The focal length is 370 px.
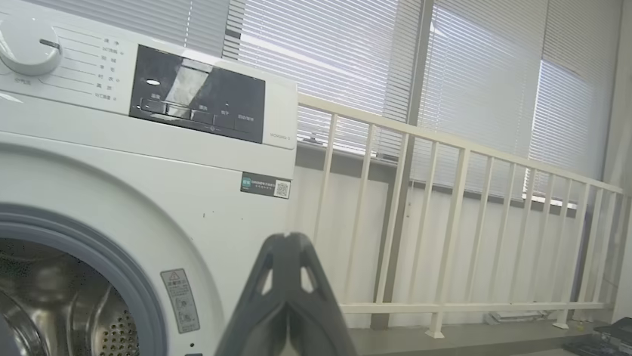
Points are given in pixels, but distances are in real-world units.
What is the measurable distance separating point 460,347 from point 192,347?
5.002 feet

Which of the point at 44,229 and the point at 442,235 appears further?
the point at 442,235

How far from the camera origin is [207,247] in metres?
0.42

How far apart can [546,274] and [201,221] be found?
6.800 feet

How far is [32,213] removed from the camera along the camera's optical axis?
350 millimetres

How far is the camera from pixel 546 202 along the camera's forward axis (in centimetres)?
192.0

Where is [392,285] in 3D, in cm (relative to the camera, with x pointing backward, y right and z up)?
(-160.3, 32.2, -45.5)

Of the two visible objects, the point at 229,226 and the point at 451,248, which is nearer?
the point at 229,226

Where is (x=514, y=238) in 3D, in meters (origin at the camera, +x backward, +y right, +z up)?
(-1.842, 0.956, -0.292)

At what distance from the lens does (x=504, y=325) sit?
1.94m

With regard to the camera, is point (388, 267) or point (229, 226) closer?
point (229, 226)

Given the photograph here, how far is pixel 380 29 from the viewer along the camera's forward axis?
149.1 centimetres

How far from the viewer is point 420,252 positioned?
1631mm

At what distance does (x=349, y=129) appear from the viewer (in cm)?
143.1

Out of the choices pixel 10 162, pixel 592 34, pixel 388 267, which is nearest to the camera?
pixel 10 162

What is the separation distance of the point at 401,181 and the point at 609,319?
163.3 cm

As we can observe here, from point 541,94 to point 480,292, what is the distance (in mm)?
1045

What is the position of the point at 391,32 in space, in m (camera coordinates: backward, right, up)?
(-1.515, 0.304, 0.583)

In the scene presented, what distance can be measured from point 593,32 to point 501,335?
5.639 feet

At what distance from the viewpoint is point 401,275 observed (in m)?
1.62

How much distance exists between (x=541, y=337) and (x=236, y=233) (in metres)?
1.99

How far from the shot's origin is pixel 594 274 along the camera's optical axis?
6.964 ft

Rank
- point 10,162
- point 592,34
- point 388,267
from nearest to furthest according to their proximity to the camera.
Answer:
point 10,162 < point 388,267 < point 592,34
